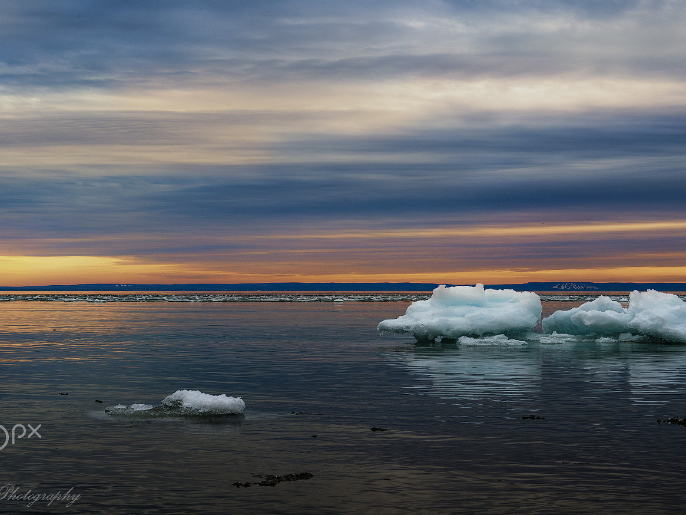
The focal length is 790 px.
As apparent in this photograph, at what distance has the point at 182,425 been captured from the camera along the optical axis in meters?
18.4

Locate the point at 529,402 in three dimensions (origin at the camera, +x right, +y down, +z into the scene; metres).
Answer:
(5.25, 4.08, 22.20)

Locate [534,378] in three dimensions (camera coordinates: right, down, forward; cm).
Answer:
(686, 433, 2811)

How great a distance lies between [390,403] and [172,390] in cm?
746

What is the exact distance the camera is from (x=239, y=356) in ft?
127

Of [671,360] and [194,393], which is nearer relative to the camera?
[194,393]

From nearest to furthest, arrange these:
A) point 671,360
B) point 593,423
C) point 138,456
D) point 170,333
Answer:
point 138,456
point 593,423
point 671,360
point 170,333

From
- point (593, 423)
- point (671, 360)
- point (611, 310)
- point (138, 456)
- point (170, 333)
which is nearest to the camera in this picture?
point (138, 456)

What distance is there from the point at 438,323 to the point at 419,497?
32906 millimetres

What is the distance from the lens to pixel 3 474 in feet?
46.6

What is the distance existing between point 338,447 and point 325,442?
0.61 metres

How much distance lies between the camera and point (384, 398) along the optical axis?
2316 centimetres

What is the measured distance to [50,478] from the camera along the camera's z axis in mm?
13826

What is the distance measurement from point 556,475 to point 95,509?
7.60m

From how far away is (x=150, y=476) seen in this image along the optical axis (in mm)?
13673

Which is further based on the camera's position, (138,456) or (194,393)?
(194,393)

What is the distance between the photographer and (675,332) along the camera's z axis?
44678 millimetres

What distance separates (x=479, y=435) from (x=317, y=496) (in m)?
5.72

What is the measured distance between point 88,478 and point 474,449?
726cm

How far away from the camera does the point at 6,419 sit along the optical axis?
19.8 meters

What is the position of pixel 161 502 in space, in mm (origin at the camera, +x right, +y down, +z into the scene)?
(-2786, 3764, 12267)

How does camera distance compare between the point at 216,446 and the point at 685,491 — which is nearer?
the point at 685,491

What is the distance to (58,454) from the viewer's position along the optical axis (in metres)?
15.6
